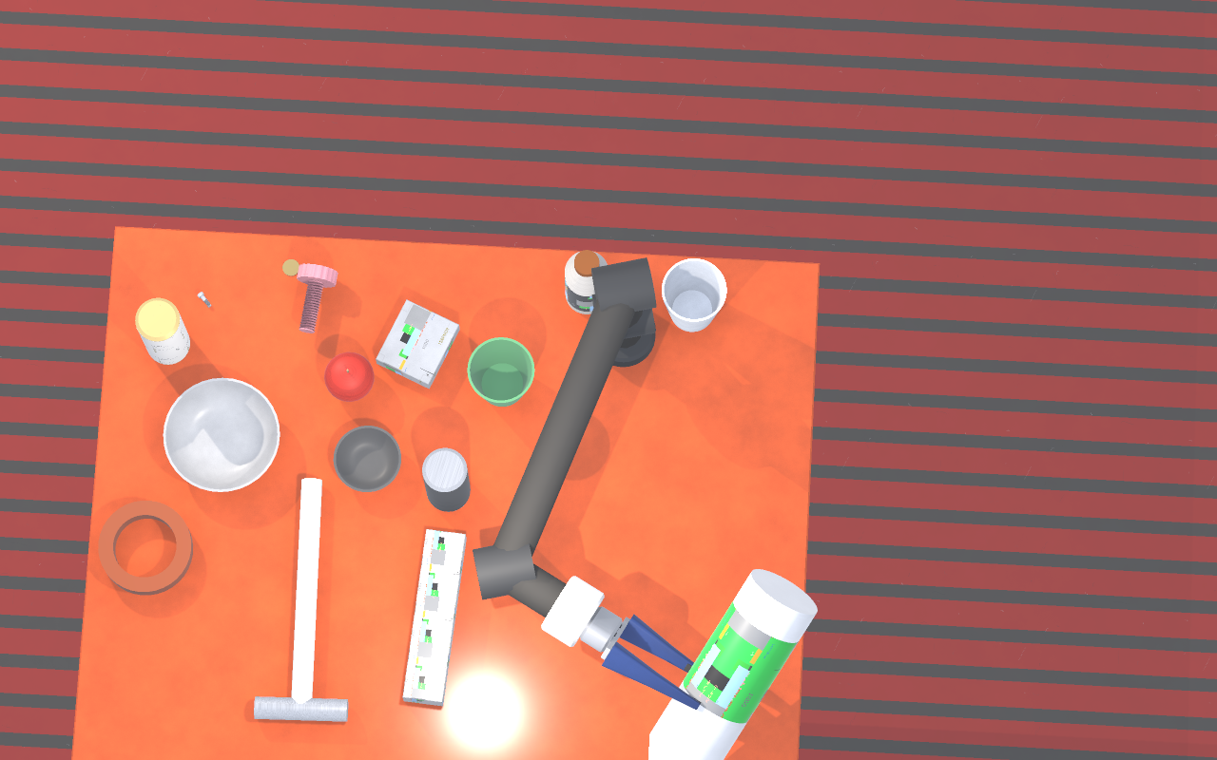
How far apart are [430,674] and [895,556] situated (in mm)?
1016

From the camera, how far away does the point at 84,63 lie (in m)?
5.790

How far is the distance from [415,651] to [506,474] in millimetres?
248

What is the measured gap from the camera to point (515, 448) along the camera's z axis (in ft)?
16.175

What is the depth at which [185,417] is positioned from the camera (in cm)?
492.2

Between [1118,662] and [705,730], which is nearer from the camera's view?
[705,730]

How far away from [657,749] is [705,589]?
0.278 m

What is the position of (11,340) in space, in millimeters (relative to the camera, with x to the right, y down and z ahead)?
(-835, -55, 5702)

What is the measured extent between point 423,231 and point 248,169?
264 millimetres

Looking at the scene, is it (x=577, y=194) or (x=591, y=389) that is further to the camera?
(x=577, y=194)

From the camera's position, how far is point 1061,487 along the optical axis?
5662 millimetres

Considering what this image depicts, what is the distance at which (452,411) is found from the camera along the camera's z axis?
4.940 m

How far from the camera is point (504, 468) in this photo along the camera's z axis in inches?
193.89

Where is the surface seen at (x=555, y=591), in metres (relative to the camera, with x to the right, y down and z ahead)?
(-0.061, 0.243, 4.682)

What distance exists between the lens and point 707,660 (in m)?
4.654

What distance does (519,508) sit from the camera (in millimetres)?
4691

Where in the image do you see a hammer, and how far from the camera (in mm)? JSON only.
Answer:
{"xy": [304, 626], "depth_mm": 4857}
